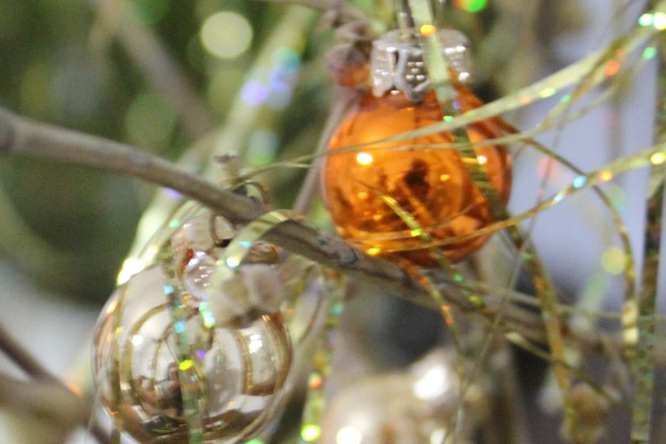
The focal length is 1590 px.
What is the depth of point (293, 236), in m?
0.182
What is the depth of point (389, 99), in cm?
19.8
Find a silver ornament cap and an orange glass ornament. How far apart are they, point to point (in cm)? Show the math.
Silver ornament cap: at (412, 62), depth ≈ 19.7 cm
Orange glass ornament: at (415, 165), depth ≈ 19.5 cm
Difference across the image ≈ 1.3 cm
Depth difference = 19.7 − 19.5 = 0.2 cm
Total distance = √(difference across the image² + depth difference²) = √(1.3² + 0.2²) = 1.3 cm
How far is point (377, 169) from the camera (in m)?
0.196
